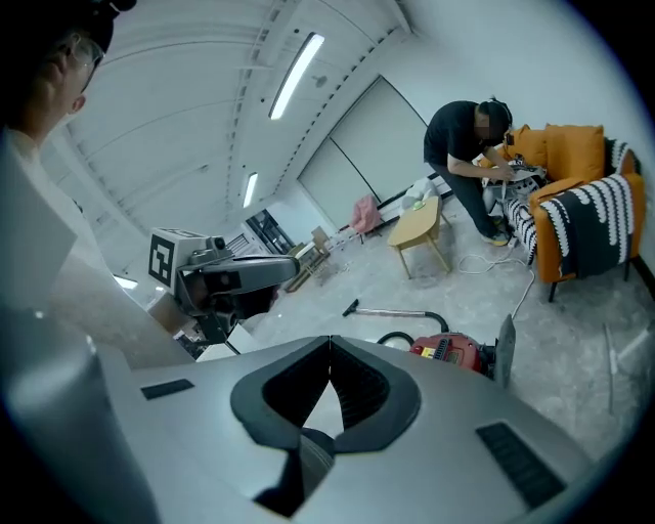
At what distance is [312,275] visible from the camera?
4291 mm

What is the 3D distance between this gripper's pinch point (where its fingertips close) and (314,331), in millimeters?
1984

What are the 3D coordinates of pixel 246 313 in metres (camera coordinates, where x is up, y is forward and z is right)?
(-0.074, 0.203, -0.118)

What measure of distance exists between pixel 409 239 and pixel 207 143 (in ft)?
9.039

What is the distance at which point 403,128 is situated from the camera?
2169 mm

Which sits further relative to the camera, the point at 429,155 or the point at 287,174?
the point at 287,174

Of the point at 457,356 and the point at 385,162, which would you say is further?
the point at 385,162

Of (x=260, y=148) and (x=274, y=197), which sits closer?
(x=260, y=148)

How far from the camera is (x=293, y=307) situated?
3212 millimetres

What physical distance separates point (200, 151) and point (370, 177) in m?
3.286

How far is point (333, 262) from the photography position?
406.7 centimetres

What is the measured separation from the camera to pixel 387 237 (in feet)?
9.484

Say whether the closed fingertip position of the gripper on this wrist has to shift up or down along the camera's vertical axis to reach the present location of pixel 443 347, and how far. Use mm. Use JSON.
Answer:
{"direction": "down", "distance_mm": 213}

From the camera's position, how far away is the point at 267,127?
2.058 metres

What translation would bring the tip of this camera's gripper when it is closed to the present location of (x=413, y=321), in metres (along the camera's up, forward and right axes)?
(-0.401, 0.947, 0.666)

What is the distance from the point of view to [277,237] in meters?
6.419

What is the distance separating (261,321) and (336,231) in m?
3.461

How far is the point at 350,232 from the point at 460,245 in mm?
3038

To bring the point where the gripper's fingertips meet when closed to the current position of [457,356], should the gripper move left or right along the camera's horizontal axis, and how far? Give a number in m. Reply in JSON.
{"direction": "right", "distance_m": 0.407}

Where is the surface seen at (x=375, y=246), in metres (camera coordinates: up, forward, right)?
(0.328, 2.978, 0.933)

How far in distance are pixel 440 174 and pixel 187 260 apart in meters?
1.546

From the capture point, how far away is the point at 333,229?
4.822 m

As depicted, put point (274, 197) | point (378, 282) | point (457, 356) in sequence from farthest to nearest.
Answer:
1. point (274, 197)
2. point (378, 282)
3. point (457, 356)

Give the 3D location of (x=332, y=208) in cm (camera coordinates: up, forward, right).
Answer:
(162.3, 445.2, 12.2)

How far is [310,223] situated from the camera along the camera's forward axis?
5.202 meters

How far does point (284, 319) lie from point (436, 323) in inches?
107.85

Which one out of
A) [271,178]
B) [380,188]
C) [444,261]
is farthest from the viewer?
[271,178]
